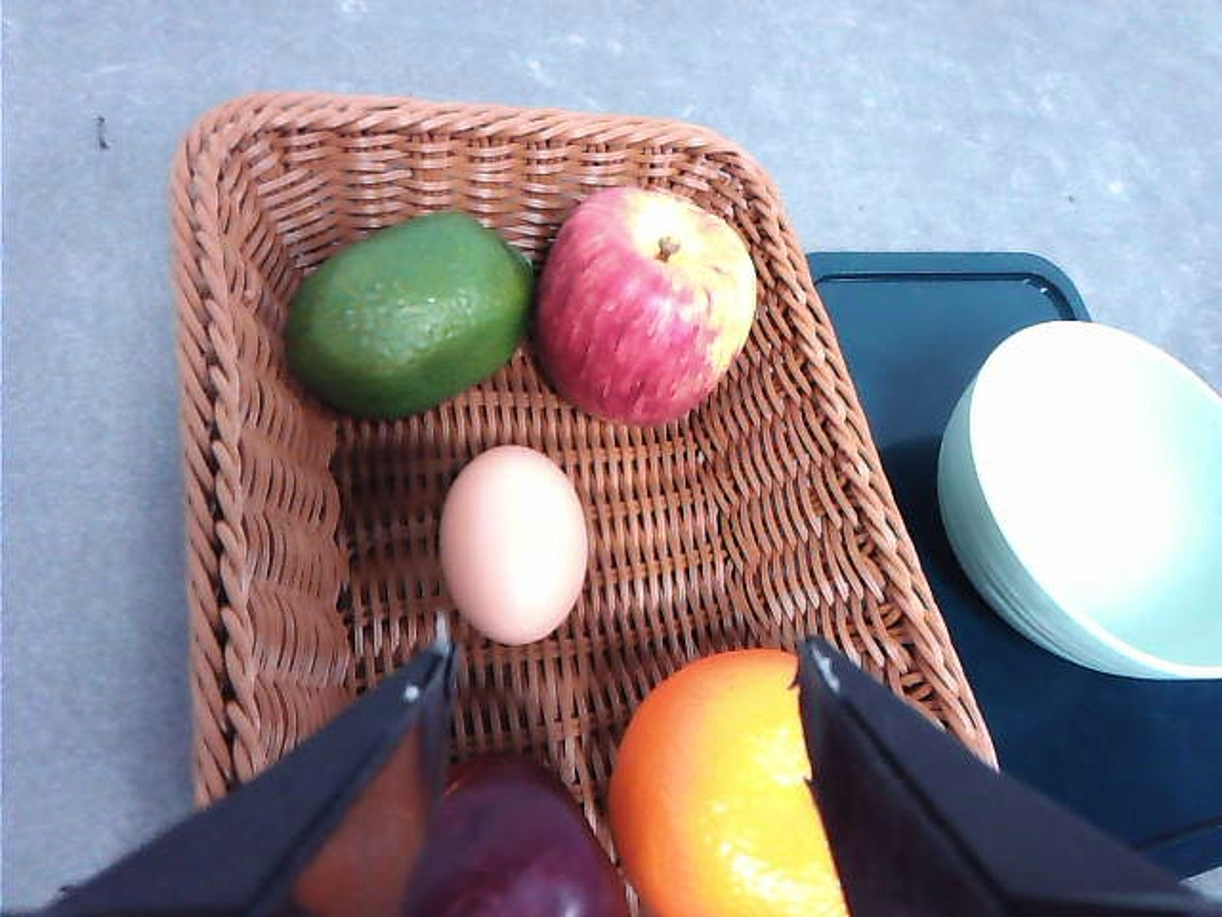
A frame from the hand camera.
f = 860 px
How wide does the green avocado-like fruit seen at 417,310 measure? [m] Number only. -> 0.052
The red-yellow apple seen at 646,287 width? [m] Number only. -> 0.068
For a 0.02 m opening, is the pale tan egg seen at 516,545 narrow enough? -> nope
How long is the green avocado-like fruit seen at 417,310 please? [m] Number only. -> 0.079
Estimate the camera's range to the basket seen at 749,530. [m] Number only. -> 0.301
